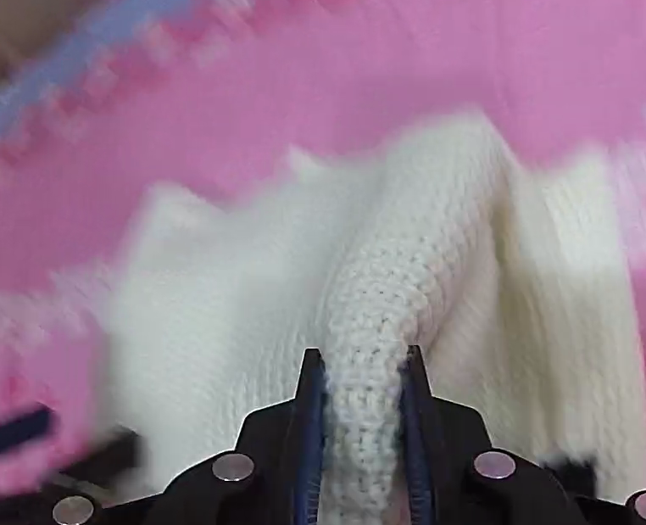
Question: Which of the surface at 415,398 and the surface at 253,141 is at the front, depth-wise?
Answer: The surface at 415,398 is in front.

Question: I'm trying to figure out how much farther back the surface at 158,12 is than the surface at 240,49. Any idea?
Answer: About 12.8 cm further away.

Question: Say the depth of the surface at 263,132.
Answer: It's about 33.8 cm away.

